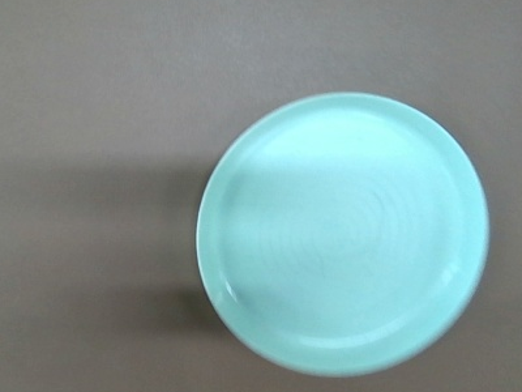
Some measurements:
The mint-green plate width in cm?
18.7

